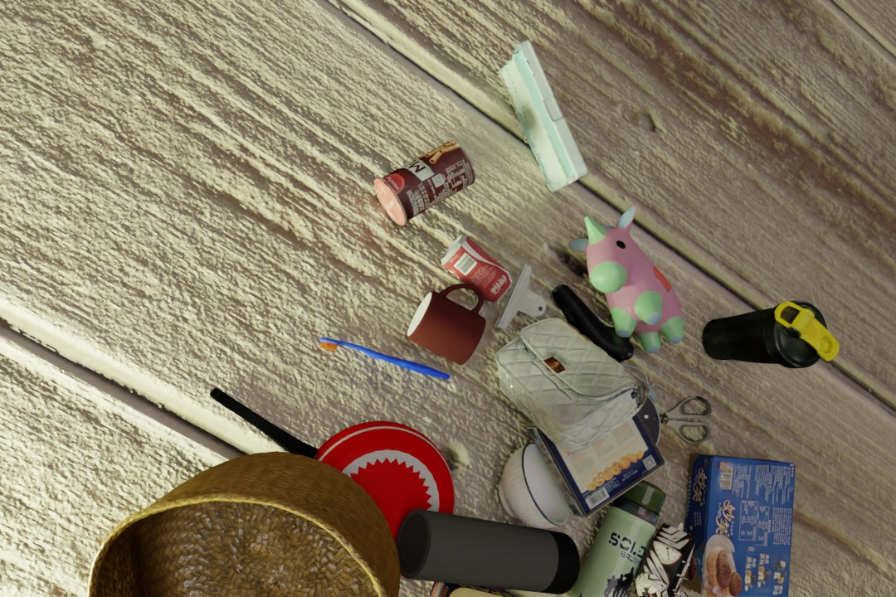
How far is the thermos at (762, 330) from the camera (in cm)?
112.5
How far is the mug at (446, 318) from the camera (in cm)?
103.3
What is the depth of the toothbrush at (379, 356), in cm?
102.7
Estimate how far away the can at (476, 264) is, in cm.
106.4
